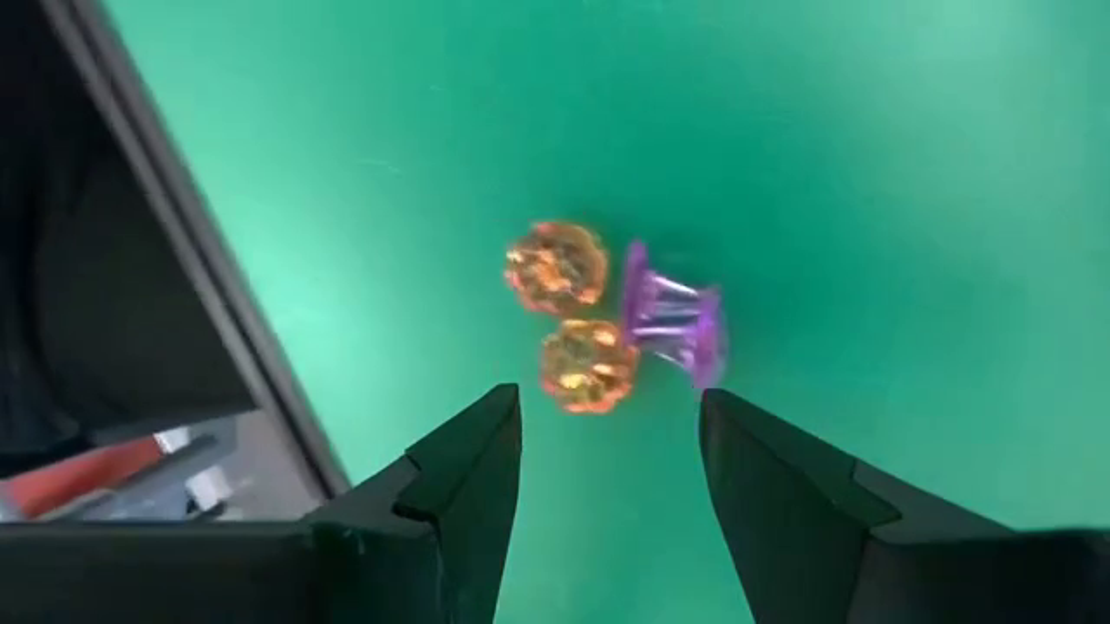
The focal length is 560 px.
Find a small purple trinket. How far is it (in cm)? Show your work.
Location: (672, 314)
Opposite edges: (623, 287), (725, 349)
Size in the image = √((725 − 623)² + (349 − 287)²) = 119 px
Actual size ≈ 2.5 cm
Depth = focal length × actual size / size in the image = 560 × 2.5 / 119 = 11.8 cm
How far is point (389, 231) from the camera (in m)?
0.14
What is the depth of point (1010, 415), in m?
0.10
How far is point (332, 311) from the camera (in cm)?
14.9
